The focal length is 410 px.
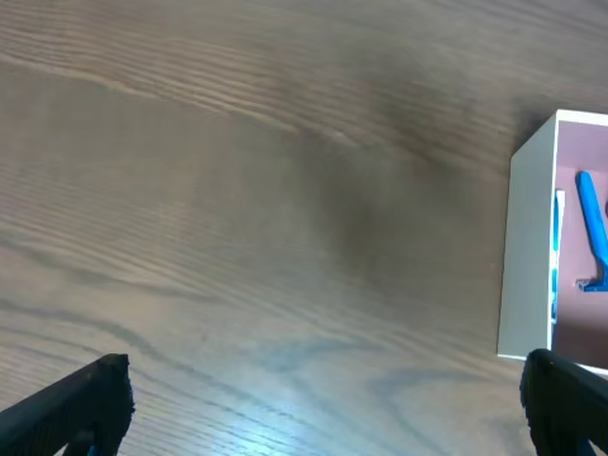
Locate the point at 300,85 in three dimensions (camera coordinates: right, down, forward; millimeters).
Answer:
(-3, -150, 434)

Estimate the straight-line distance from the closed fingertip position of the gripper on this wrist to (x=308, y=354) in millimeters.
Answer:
281

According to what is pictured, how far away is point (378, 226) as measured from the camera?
1.280ft

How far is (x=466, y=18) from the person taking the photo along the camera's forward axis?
1.451 ft

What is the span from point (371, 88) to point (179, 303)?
0.948 ft

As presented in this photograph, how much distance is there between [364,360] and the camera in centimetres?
36.1

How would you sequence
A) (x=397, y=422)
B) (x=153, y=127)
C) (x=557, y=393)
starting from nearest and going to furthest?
(x=557, y=393) < (x=397, y=422) < (x=153, y=127)

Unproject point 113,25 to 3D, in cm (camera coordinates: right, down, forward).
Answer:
(-21.6, -22.9, 47.0)

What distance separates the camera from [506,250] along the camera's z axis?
37.2cm

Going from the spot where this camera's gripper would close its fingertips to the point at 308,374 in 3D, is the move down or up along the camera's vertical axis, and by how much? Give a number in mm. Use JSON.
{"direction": "down", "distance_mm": 95}

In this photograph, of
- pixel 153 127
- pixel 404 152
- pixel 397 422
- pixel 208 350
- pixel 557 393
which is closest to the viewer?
pixel 557 393

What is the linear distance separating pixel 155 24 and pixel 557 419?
51.9 cm

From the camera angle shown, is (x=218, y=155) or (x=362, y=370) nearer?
(x=362, y=370)

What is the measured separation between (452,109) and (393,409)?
29.5 cm

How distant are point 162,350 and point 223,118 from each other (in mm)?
235

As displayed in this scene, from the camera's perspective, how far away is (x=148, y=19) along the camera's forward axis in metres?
0.47

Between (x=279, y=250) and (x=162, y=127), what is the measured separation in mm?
181

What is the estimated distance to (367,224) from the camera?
0.39 metres

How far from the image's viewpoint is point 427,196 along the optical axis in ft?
1.29

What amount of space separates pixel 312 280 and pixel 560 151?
9.85 inches

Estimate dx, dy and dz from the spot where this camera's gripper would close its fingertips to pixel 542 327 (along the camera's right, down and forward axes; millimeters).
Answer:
(163, 35, 181)

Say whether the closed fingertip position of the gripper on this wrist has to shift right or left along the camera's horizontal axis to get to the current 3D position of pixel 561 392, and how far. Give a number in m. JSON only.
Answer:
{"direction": "right", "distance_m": 0.048}

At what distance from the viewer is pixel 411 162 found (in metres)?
0.40

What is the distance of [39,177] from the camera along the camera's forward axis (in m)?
0.43

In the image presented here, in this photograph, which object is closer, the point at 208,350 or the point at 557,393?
the point at 557,393

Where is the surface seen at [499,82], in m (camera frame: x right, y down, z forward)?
(0.204, -0.151, 0.419)

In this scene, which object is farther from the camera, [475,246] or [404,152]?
[404,152]
